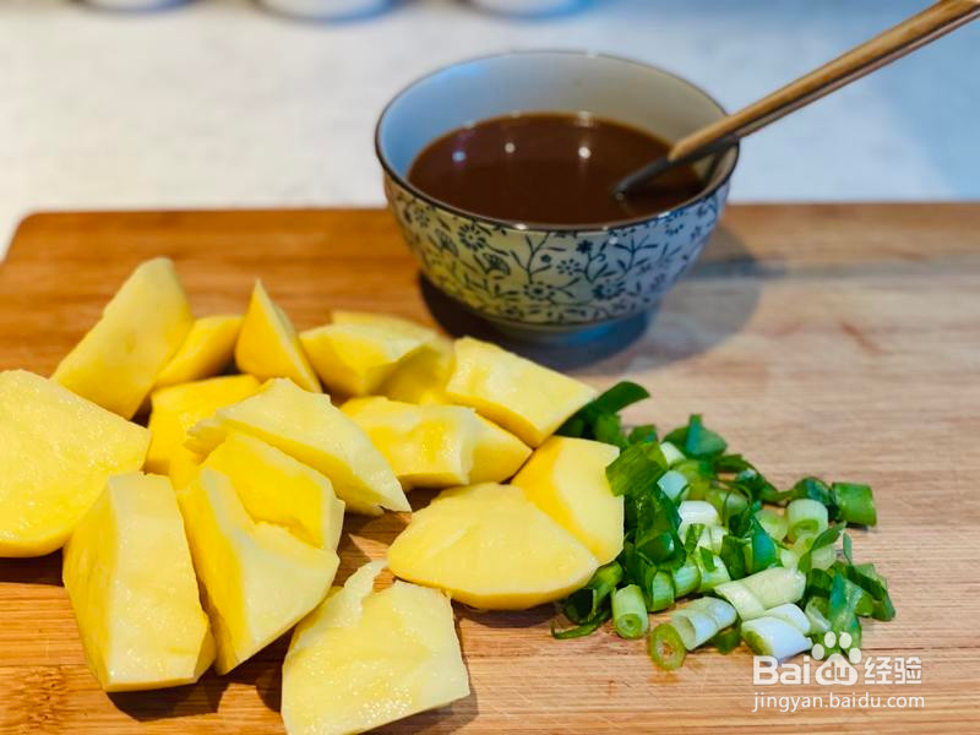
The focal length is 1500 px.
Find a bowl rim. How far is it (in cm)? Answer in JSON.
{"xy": [544, 226], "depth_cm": 41.0}
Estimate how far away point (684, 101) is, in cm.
46.3
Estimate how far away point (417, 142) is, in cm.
46.2
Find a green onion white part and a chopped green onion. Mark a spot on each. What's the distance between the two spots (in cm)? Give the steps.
Green onion white part: pixel (763, 591), depth ≈ 37.3 cm
Chopped green onion: pixel (602, 407), depth ≈ 41.3 cm
Gap in the image plane ≈ 5.8 cm
Depth gap = 41.3 - 37.3 = 4.0 cm
Distance = √(gap in the image plane² + depth gap²) = √(5.8² + 4.0²) = 7.0 cm
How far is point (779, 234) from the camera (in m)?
0.509
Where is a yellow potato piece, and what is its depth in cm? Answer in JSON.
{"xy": [310, 442], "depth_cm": 37.2}
